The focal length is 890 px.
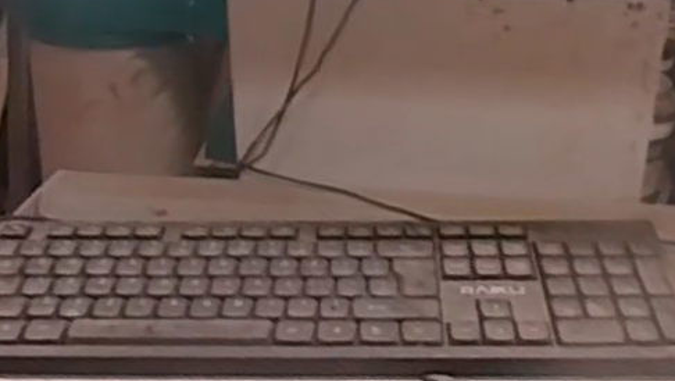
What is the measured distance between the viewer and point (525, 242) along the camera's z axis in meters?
0.557

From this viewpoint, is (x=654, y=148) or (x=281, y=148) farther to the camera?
(x=654, y=148)

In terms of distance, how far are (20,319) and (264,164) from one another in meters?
0.212

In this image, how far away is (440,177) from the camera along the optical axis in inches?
25.61

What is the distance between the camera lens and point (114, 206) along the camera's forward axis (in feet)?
2.188

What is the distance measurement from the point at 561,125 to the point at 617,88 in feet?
0.148

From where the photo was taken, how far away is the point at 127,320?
50.8cm

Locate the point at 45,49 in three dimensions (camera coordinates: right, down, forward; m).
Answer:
(-0.713, -0.344, 2.185)

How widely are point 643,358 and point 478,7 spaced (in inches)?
10.07

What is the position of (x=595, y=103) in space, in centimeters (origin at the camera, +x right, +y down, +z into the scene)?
(17.7, -6.0, 60.8)

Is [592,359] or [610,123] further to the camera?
[610,123]

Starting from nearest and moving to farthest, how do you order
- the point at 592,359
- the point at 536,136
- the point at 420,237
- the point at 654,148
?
the point at 592,359, the point at 420,237, the point at 536,136, the point at 654,148

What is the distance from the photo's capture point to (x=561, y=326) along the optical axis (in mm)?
495

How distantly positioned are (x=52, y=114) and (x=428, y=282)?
1873 mm

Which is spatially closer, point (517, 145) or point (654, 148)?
point (517, 145)

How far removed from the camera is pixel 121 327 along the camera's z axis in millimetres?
503

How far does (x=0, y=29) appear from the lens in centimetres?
231.3

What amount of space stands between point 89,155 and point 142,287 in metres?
1.758

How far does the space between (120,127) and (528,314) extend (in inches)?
71.40

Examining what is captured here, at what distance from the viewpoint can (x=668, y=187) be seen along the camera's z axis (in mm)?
1989

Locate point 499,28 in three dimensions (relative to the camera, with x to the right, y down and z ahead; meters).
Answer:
(0.110, -0.110, 0.601)

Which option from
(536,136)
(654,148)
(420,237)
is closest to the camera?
(420,237)

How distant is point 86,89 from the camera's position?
2173mm
